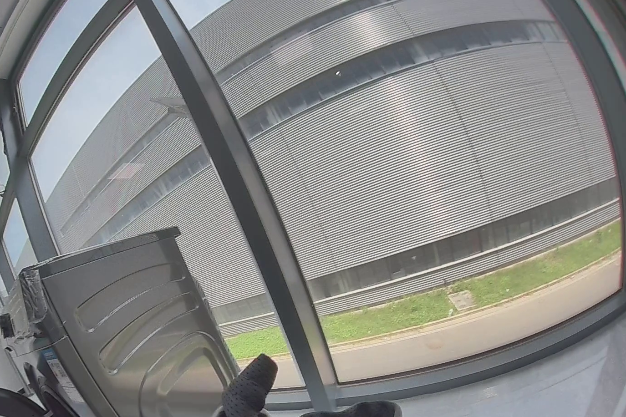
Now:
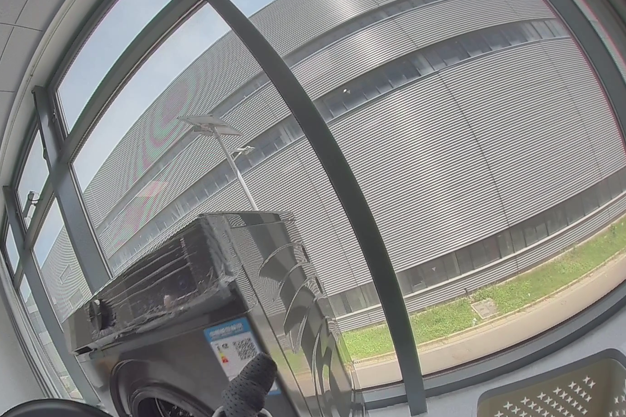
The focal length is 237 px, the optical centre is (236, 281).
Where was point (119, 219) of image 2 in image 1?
[69, 215]
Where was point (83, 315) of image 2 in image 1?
[1, 323]
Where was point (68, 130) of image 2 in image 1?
[26, 123]
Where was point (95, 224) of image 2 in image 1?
[51, 218]
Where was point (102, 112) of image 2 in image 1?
[53, 109]
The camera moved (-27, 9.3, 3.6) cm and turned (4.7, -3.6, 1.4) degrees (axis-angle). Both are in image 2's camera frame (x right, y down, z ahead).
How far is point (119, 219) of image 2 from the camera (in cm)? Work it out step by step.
Same point in image 1: (69, 215)
Lens distortion: too large to triangulate
Depth by eye ≈ 131.8 cm
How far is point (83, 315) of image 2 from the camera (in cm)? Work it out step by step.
Same point in image 1: (1, 323)
Lens distortion: too large to triangulate
Depth by eye ≈ 46.5 cm
